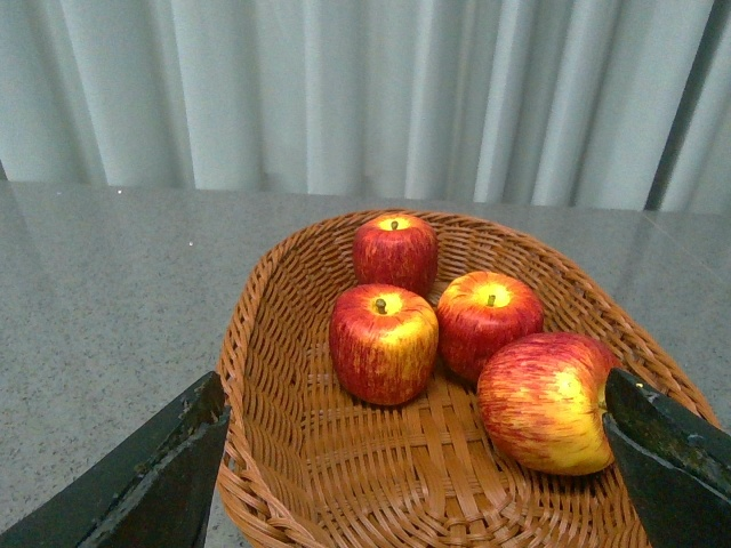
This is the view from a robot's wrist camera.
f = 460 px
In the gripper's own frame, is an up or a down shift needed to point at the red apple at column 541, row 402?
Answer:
Down.
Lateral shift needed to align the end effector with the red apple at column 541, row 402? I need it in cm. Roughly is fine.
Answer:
7 centimeters to the right.
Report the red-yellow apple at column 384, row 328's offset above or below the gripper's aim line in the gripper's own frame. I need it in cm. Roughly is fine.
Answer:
9 centimeters down.
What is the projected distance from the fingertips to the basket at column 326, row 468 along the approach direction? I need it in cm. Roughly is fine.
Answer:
9 centimeters.
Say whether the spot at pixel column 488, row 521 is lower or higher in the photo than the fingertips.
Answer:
Lower.
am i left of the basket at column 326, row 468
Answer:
No.
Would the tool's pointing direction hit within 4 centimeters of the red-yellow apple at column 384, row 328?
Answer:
No.
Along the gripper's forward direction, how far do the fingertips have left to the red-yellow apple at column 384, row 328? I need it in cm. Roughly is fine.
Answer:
14 centimeters.
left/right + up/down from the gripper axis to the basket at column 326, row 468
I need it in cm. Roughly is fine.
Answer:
3 centimeters to the left, 14 centimeters down.
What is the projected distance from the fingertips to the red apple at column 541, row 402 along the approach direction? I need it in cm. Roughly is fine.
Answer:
8 centimeters.
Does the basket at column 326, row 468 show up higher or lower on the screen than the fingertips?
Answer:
Lower.
